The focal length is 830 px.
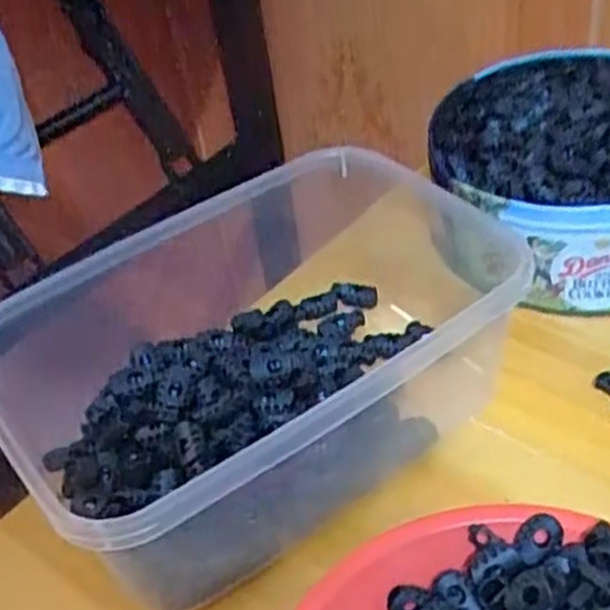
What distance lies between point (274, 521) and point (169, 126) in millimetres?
502

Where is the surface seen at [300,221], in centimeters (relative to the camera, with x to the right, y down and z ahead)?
(-0.3, -5.4, 54.7)

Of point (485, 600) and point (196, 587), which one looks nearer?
point (485, 600)

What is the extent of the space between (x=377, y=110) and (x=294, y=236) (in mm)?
324

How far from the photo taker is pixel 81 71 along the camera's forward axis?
28.21 inches

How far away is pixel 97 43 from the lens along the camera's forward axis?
624mm

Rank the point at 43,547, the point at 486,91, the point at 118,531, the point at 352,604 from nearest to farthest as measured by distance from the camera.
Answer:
the point at 118,531 < the point at 352,604 < the point at 43,547 < the point at 486,91

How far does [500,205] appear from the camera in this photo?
448mm

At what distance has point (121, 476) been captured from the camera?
392mm

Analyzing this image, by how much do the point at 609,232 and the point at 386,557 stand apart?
0.712 ft

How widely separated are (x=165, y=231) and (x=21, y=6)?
28.5 cm

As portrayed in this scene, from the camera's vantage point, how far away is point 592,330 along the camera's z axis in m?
0.459

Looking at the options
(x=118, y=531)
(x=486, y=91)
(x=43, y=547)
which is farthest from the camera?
(x=486, y=91)

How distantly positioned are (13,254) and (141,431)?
0.841ft

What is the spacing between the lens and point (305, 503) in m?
0.372

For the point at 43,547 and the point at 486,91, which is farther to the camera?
the point at 486,91

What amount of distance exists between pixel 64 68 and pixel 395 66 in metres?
0.308

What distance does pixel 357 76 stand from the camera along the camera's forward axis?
791 mm

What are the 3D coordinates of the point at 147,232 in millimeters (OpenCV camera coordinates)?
(-79, -37, 427)

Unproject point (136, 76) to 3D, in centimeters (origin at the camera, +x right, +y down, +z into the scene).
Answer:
(-13.5, -18.3, 68.3)

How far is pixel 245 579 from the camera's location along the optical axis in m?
0.365

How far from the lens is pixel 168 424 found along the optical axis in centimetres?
39.9

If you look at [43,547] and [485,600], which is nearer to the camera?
[485,600]
